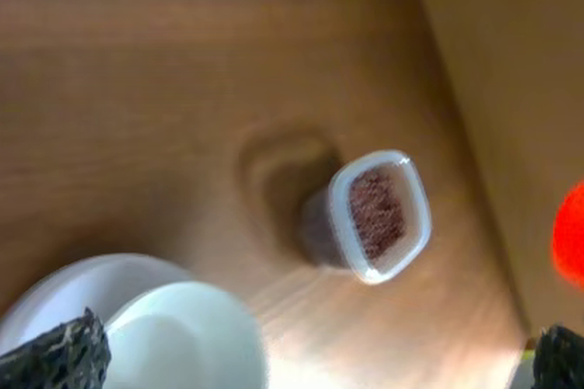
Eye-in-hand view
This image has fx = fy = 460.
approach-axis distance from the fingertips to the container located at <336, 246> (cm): 29.6
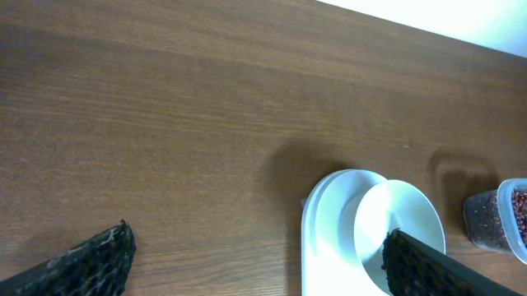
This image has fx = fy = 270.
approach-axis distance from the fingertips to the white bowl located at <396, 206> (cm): 18.8
